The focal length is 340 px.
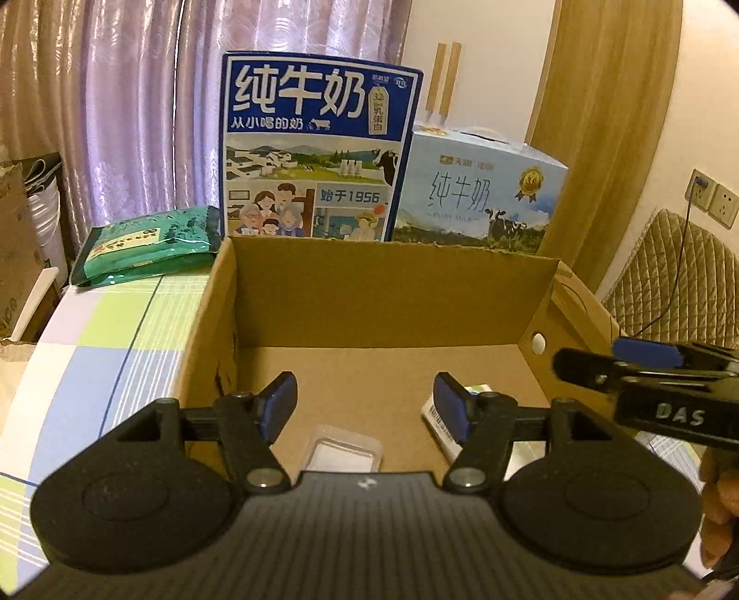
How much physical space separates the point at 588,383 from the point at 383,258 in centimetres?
19.7

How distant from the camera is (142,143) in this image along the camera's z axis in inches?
40.41

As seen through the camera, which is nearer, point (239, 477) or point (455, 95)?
point (239, 477)

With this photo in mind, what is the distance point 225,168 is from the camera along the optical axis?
1.167ft

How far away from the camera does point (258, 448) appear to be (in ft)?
0.232

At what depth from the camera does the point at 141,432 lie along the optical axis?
0.239ft

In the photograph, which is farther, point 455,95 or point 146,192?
point 146,192

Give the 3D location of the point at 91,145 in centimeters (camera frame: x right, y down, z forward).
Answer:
(-108.5, -59.2, 93.5)

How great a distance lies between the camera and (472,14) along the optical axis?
0.636 meters

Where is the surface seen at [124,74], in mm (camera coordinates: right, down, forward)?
(-901, -822, 838)

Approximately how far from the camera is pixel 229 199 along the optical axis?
0.381m

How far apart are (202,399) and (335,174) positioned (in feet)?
1.011

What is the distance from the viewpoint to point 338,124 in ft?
1.173

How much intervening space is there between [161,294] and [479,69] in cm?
81.0

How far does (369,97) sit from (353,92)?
0.064 feet

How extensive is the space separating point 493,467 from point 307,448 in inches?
9.19

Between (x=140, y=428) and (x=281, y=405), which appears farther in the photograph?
(x=281, y=405)

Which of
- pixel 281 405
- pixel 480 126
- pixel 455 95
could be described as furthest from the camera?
pixel 455 95

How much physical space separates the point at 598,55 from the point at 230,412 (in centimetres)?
83.2

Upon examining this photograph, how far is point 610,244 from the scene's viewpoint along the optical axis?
82.1cm

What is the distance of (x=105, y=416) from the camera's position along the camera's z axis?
23.6cm

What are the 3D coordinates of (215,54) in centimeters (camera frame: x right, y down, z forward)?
(-54.5, -86.4, 92.4)

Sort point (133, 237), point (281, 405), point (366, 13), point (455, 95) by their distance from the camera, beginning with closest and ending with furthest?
1. point (281, 405)
2. point (133, 237)
3. point (455, 95)
4. point (366, 13)
